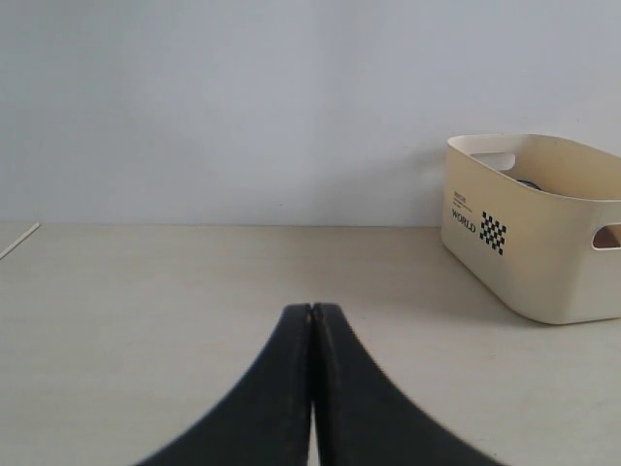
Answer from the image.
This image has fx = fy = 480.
Between point (527, 300) and point (405, 384), the one that comes first in depth is point (405, 384).
Point (73, 285) has a depth from the camera of twenty-one inches.
The z-distance from the camera to point (245, 235) is twenty-six inches.
Behind point (603, 227), at a greater camera distance, sits point (277, 107), by six inches.
Taking depth into account, point (245, 235) and point (73, 285) are nine inches apart.
The estimated depth of point (21, 239) from the camera is twenty-five inches.
A straight line from point (277, 107) to point (603, 227) would be fifteen inches long.
